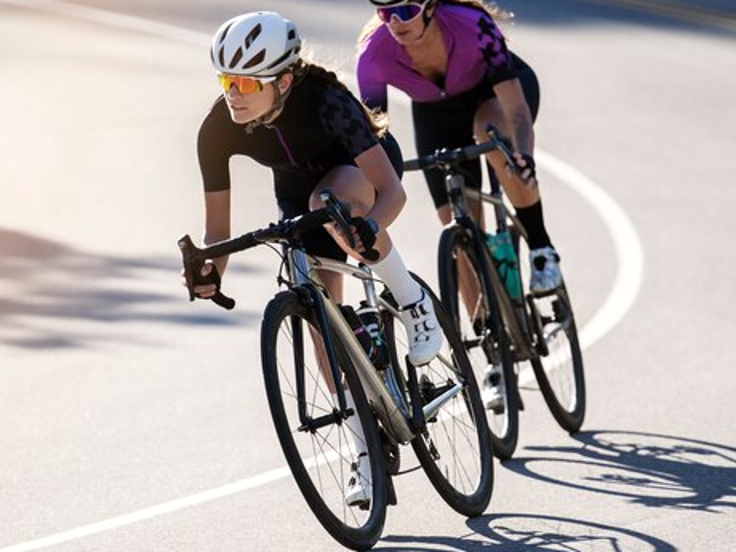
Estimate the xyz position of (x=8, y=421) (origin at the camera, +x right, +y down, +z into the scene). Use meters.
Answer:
(-1.81, 0.73, 20.00)

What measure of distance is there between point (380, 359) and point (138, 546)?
1.24 metres

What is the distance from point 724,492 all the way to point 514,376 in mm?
1814

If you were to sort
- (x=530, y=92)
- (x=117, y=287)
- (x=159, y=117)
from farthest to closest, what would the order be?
(x=159, y=117), (x=117, y=287), (x=530, y=92)

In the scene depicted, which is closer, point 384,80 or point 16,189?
point 384,80

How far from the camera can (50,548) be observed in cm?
1563

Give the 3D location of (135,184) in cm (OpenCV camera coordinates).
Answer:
(-190, -74, 3240)

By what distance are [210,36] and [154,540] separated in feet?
104

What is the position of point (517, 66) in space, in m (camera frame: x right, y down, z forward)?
(0.69, -0.97, 18.39)

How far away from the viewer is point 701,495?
16116mm

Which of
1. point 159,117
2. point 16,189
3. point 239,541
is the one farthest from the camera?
point 159,117

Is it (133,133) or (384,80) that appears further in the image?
(133,133)

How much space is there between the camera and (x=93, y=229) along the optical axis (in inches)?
1159

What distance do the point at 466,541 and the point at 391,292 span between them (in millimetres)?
1149

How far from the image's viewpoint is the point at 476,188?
1805 cm

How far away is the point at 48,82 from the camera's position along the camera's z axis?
1648 inches

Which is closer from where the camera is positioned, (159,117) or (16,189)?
(16,189)

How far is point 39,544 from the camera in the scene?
1574 centimetres

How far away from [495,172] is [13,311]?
7.11 meters

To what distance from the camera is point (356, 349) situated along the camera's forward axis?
1476cm

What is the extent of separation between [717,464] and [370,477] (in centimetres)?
266

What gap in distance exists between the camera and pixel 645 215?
29114 millimetres

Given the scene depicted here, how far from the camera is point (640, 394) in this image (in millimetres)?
19868
